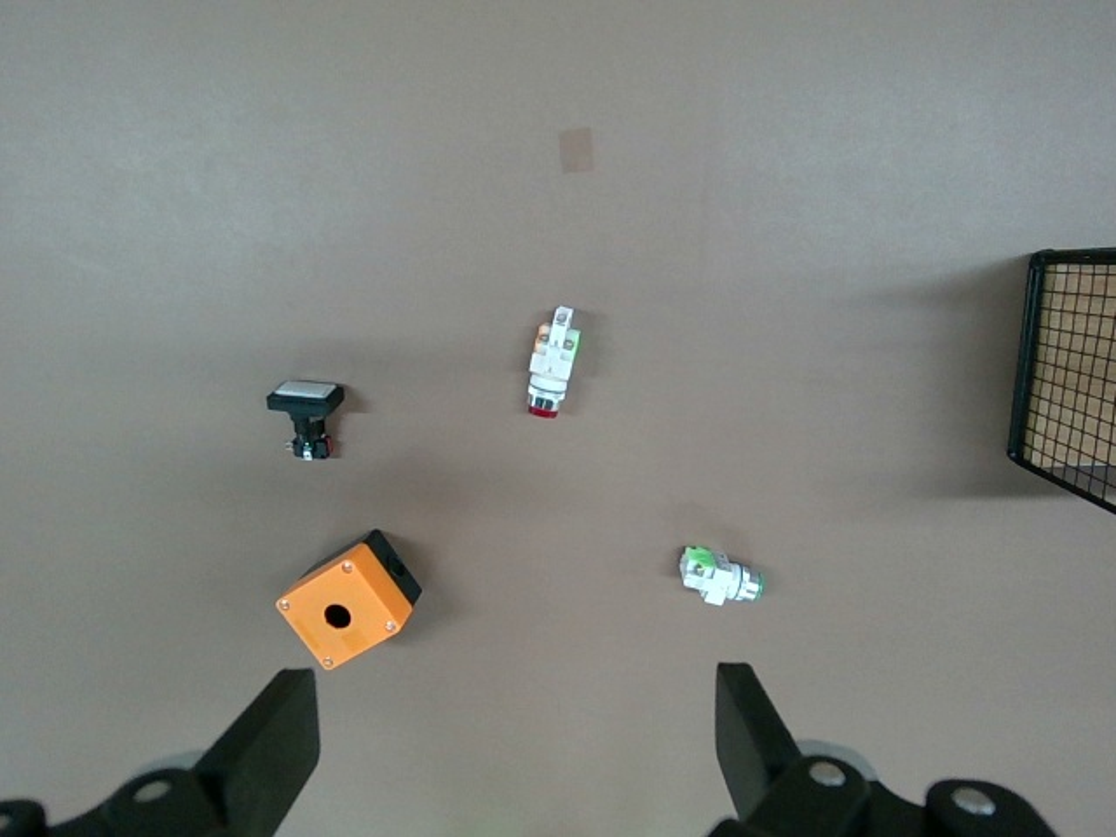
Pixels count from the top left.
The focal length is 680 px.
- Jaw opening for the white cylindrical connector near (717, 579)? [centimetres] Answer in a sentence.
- A gripper closing on the white cylindrical connector near (717, 579) needs an opening of about 3.9 cm.
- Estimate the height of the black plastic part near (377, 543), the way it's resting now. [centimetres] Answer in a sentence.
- The black plastic part near (377, 543) stands 1.7 cm high.
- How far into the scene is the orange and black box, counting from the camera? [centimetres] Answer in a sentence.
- From where the picture was taken, the orange and black box is about 52.4 cm away.
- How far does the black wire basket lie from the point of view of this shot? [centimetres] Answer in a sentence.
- From the viewpoint of this photo, the black wire basket is 47.7 cm away.
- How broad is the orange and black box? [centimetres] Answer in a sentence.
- The true width of the orange and black box is 9.8 cm.
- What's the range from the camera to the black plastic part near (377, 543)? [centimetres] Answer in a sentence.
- The black plastic part near (377, 543) lies at roughly 56.6 cm from the camera.
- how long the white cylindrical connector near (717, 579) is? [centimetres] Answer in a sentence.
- End to end, the white cylindrical connector near (717, 579) spans about 6.7 cm.
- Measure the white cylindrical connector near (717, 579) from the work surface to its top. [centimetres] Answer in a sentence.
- The white cylindrical connector near (717, 579) stands 3.6 cm high.
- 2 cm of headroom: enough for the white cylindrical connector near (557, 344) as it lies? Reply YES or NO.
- NO
